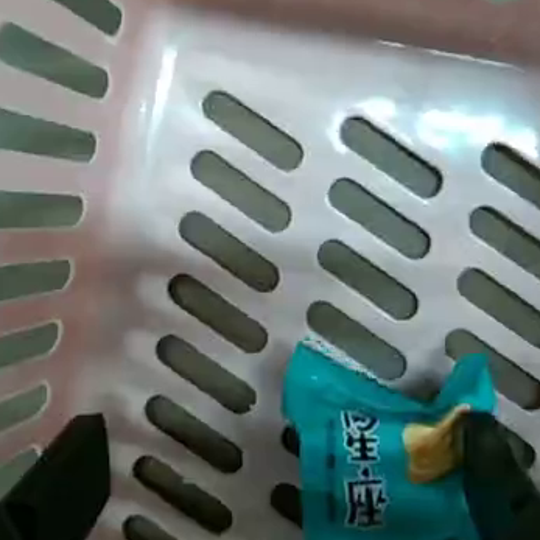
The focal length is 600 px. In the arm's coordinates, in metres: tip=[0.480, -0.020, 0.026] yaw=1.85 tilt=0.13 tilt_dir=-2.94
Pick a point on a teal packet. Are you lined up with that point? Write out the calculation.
Teal packet: at (380, 459)
Spot straight below the gripper: (290, 409)
Error right in the picture ~ 0.023 m
Error up in the picture ~ -0.010 m
Picture right, in the arm's axes = (cos(yaw), sin(yaw)) = (cos(1.85), sin(1.85)) = (-0.276, 0.961)
Picture up, in the arm's axes = (-sin(yaw), cos(yaw)) = (-0.961, -0.276)
Move = error right * picture right + error up * picture up = 0.023 * (-0.276, 0.961) + (-0.010) * (-0.961, -0.276) = (0.003, 0.025) m
Target = tip + move = (0.480, -0.020) + (0.003, 0.025) = (0.483, 0.005) m
Length of the move = sqrt(0.003**2 + 0.025**2) = 0.025 m
Lined up (within 0.02 m)? 0.025 >= 0.02, so no
